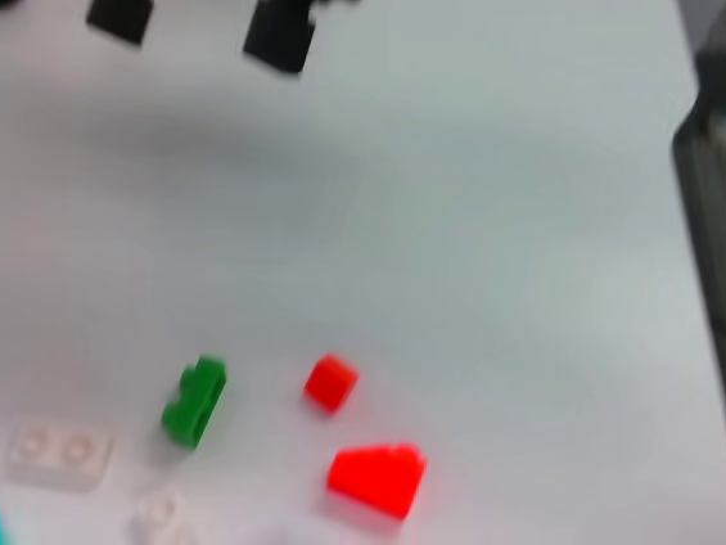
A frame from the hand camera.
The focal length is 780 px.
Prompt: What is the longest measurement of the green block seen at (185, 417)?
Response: approximately 3.2 centimetres

